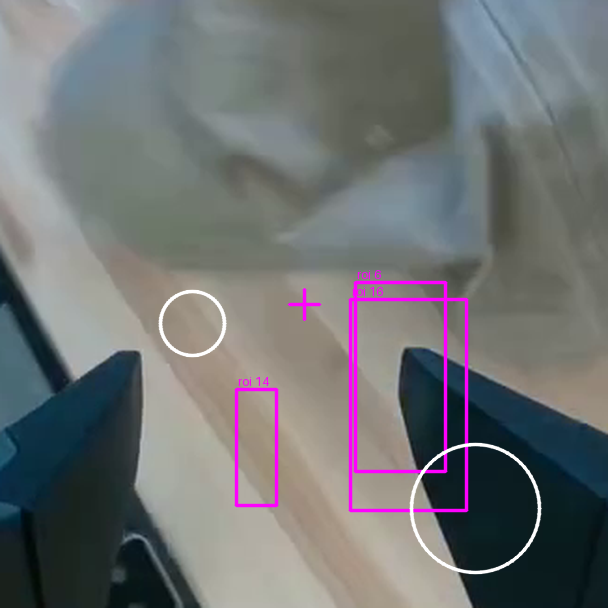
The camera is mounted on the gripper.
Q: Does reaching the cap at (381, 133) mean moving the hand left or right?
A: right
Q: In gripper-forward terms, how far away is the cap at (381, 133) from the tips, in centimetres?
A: 14.1
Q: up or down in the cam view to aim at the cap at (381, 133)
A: up
